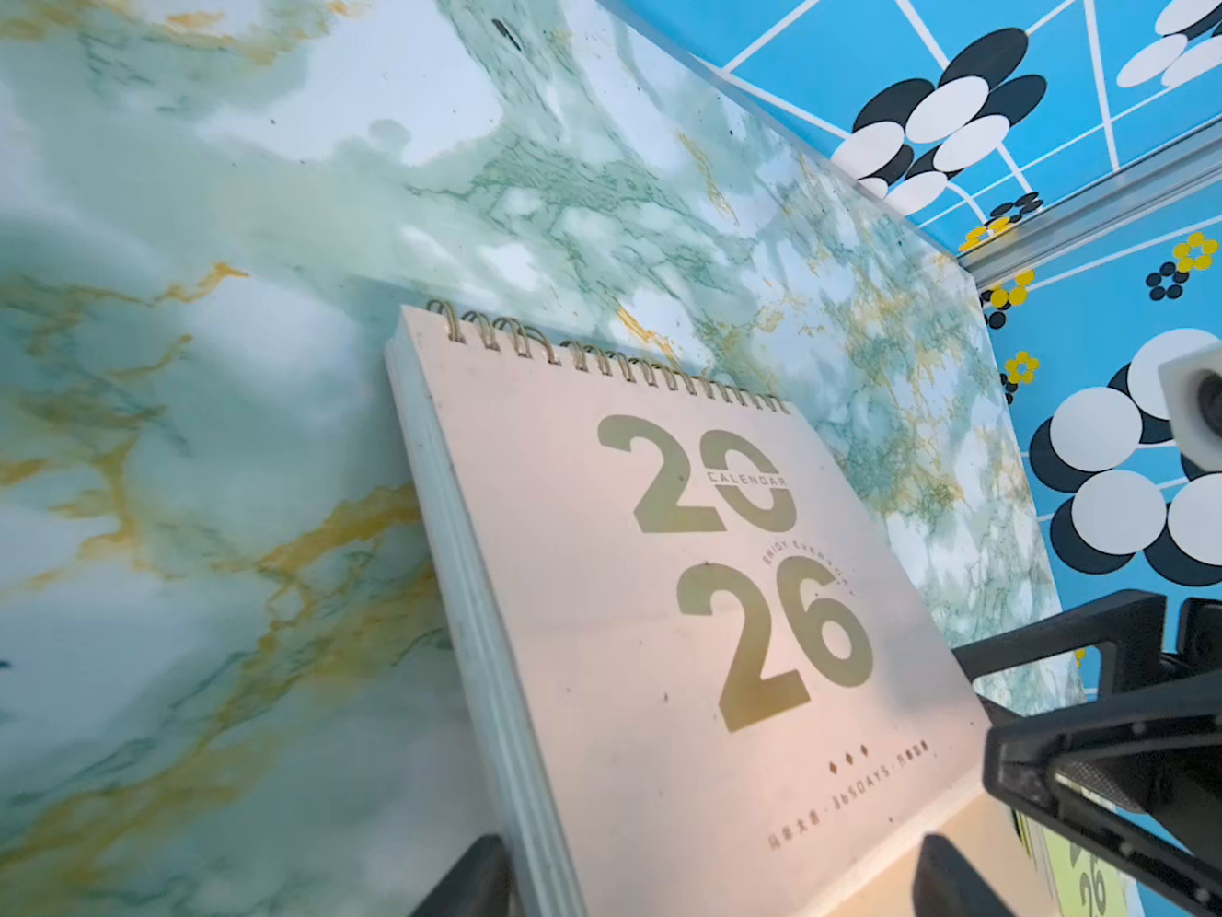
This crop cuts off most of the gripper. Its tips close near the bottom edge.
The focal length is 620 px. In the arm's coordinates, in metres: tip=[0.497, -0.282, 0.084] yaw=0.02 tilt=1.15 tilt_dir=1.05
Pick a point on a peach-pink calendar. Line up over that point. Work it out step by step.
Peach-pink calendar: at (650, 621)
Going straight down, the gripper lands at: (652, 865)
Offset right in the image: about 0.008 m
Offset up in the image: about 0.043 m
Image right, in the arm's axes = (cos(yaw), sin(yaw)) = (cos(0.02), sin(0.02)) = (1.000, 0.020)
Image up, in the arm's axes = (-sin(yaw), cos(yaw)) = (-0.020, 1.000)
Move = offset right * image right + offset up * image up = 0.008 * (1.000, 0.020) + 0.043 * (-0.020, 1.000) = (0.007, 0.043) m
New position = tip + move = (0.497, -0.282) + (0.007, 0.043) = (0.504, -0.239) m
Distance to move = sqrt(0.007^2 + 0.043^2) = 0.044 m
Lined up already (within 0.02 m)? 0.044 >= 0.02, so no
